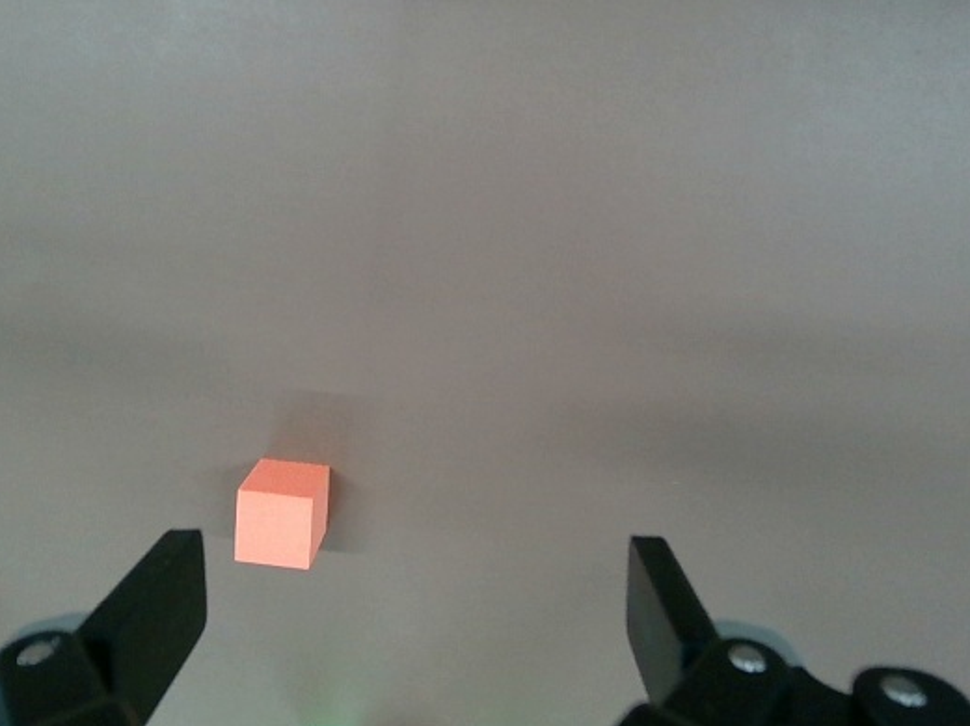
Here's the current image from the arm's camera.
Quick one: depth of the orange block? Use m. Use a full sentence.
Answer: From the lens, the orange block is about 0.563m away.
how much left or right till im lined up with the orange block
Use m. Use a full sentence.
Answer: Centering the tool tip on the orange block calls for a sideways translation of 0.132m left.
